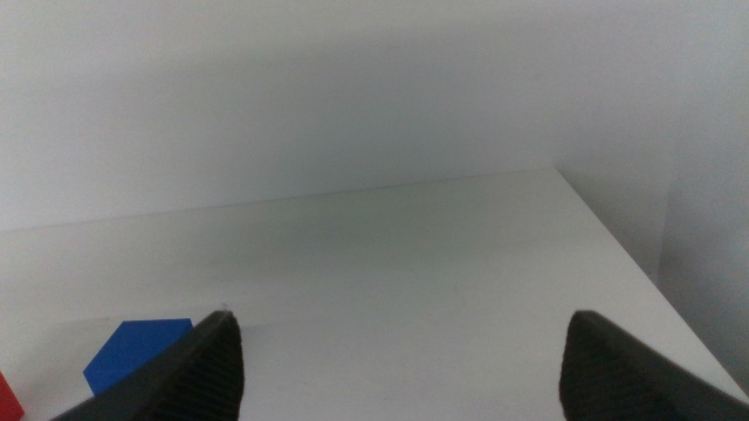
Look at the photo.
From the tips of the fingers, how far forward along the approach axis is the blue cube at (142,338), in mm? 199
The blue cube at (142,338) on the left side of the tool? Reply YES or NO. YES
